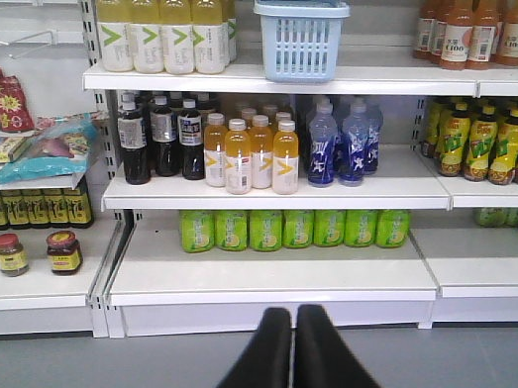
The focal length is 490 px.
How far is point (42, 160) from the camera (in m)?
1.155
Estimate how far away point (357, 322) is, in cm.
141.4
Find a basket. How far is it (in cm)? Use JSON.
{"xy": [301, 50], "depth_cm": 104.2}
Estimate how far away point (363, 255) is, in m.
1.489
